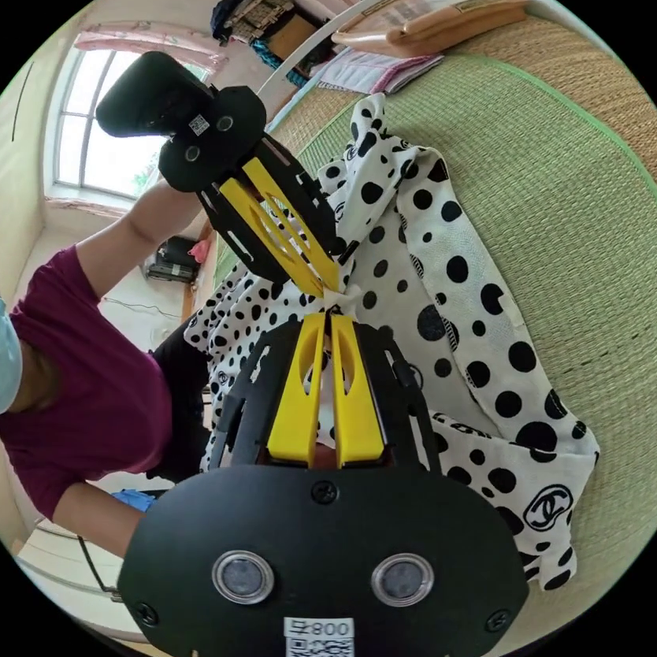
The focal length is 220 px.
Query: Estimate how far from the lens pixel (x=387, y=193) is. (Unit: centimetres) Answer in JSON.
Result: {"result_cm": 16.7}
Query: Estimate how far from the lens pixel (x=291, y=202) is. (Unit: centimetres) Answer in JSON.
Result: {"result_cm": 12.0}
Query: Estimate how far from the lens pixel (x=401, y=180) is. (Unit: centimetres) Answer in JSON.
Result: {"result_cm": 16.3}
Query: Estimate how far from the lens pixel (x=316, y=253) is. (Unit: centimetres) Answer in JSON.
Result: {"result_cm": 13.5}
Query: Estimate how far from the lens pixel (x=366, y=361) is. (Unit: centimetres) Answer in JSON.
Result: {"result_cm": 8.9}
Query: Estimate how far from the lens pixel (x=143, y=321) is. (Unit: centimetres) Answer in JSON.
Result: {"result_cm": 246.0}
